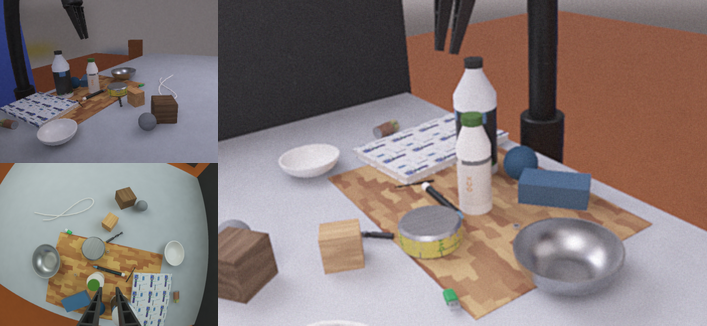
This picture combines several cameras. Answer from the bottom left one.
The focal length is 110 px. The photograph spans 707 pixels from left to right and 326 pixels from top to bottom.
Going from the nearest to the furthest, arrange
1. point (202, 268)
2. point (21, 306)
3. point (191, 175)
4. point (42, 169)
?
point (202, 268) → point (42, 169) → point (191, 175) → point (21, 306)

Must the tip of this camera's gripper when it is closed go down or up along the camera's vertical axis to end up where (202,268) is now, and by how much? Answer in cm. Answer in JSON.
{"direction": "down", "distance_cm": 4.6}

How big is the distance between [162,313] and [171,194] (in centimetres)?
56.9

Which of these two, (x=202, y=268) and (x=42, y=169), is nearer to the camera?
(x=202, y=268)

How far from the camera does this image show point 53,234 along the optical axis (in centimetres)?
42.7

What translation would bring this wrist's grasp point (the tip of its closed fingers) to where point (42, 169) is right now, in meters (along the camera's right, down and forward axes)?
(-0.409, -0.539, 0.322)

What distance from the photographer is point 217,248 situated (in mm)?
372

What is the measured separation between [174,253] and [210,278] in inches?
10.46

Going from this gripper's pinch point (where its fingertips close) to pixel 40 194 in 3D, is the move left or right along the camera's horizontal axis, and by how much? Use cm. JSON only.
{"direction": "left", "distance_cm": 35.4}

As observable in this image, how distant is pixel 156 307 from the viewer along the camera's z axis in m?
0.369

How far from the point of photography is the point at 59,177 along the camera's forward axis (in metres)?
0.484

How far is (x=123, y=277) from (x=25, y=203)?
0.604 meters

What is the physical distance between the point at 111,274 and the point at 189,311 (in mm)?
445

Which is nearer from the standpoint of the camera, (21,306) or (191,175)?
(191,175)

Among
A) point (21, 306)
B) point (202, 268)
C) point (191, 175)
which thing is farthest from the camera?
point (21, 306)

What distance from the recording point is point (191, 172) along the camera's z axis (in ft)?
5.378

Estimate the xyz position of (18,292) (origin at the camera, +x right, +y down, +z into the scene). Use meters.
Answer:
(-0.430, 0.226, 0.372)

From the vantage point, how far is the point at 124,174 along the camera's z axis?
0.492 meters

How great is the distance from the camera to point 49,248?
396 mm

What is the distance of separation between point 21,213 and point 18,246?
0.182m

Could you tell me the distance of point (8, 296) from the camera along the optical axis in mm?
1101

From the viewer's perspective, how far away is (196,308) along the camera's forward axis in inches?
14.92

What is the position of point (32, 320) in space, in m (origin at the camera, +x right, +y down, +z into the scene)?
(-1.082, 1.082, 1.067)

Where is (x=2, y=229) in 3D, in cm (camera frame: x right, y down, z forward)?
(-59.5, -8.3, 42.4)

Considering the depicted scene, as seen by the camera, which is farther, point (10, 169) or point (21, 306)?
point (21, 306)

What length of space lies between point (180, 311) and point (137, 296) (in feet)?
0.817

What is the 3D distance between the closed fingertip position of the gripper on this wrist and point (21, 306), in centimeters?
176.7
